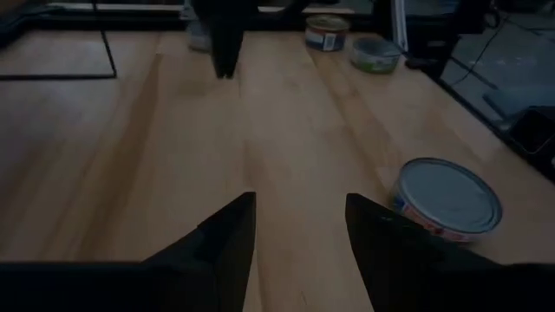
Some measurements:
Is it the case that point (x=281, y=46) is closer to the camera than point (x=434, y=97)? nope
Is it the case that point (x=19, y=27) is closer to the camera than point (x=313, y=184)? nope
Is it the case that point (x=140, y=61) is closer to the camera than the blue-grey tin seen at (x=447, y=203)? nope
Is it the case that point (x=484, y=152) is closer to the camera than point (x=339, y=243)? nope
